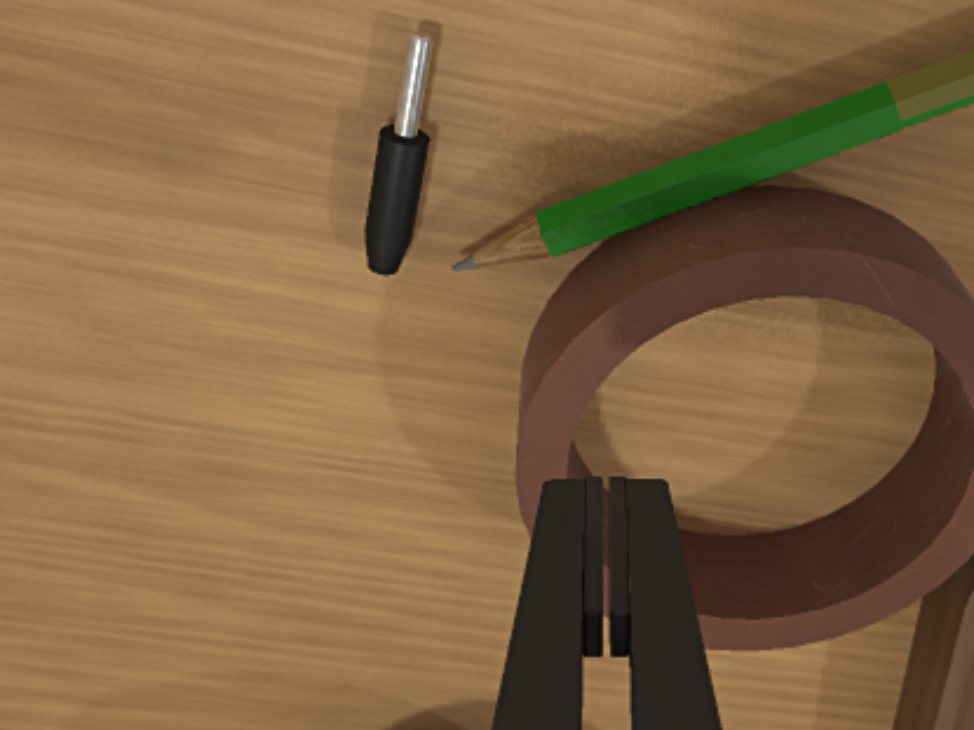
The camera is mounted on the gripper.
Prompt: is the roll of tape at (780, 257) more right than the gripper fingers
Yes or no?
Response: Yes

Prompt: How big is the sideways gap from the hand to the pencil, and which way in centimetres?
Response: 4.3 cm to the right

Prompt: How do I reposition the tool tip sideways and up or down so it's aimed at the plug in centimetres?
Response: 3.4 cm to the left, 2.7 cm up

Prompt: how far is the pencil in front of gripper along the direction its pointing
(in centimetres)
Response: Approximately 5.3 cm

Prompt: how far till the fingertips are even with pixel (834, 611)
(in centimetres)
Response: Approximately 3.7 cm

Prompt: Do you know how far the fingertips are from pixel (538, 458) in centimetres?
Response: Approximately 4.4 cm

